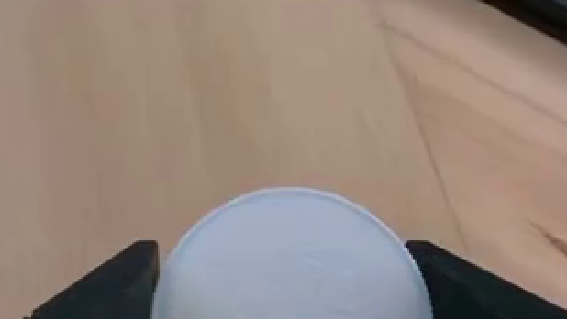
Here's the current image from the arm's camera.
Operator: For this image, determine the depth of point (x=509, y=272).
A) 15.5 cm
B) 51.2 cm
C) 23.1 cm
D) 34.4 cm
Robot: C
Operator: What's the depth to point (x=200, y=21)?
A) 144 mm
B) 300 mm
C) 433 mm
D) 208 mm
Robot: D
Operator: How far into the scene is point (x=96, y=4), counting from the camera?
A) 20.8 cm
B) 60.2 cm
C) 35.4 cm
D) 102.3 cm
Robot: A
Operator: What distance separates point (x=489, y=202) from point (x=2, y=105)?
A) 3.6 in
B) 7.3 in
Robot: B
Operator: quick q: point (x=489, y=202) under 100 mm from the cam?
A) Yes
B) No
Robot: B
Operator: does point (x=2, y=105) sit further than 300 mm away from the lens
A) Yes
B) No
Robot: B
